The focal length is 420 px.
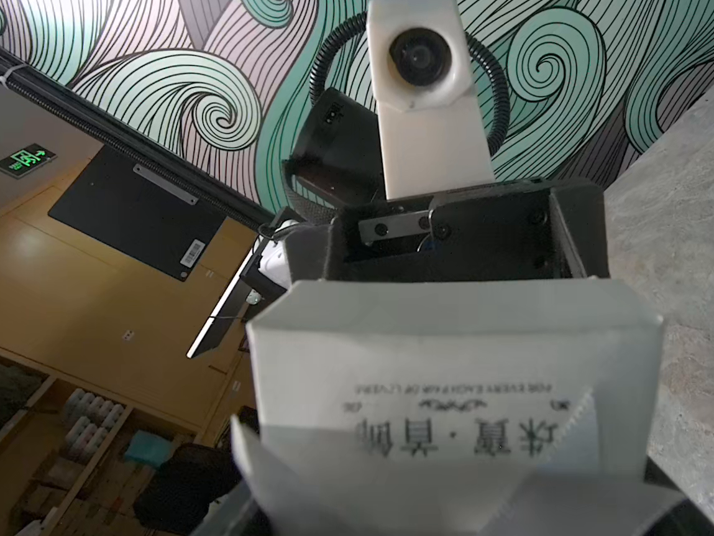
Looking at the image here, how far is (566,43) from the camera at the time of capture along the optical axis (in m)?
0.547

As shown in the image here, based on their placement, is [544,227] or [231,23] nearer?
[544,227]

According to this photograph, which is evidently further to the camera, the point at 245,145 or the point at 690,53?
the point at 245,145

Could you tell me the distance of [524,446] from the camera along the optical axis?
7.2cm

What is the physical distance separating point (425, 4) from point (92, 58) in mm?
712

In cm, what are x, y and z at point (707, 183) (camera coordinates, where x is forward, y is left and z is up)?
(42.9, -42.7, 9.5)

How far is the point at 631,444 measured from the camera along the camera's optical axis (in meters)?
0.068

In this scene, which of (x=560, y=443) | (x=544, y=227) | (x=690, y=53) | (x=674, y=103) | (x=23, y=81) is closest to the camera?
(x=560, y=443)

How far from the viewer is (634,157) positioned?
614 millimetres

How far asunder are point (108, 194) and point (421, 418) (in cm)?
93.2

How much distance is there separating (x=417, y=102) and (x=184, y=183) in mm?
697

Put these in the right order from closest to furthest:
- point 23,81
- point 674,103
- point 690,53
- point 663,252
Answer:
point 663,252, point 690,53, point 674,103, point 23,81

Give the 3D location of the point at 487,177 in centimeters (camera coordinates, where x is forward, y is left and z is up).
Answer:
(17.4, -5.8, 3.7)

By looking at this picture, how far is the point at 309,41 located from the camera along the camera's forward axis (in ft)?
2.034

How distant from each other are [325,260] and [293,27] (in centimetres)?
55.9

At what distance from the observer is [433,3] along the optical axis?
14.2 centimetres

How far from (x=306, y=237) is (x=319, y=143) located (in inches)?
3.86

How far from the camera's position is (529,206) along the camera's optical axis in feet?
0.528

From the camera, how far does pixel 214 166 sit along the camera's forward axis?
2.513 feet

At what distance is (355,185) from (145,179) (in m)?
0.746

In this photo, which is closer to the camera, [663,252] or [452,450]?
[452,450]

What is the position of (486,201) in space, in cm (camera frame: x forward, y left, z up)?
(16.3, -5.3, 2.5)

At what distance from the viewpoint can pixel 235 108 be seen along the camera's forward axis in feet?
2.296
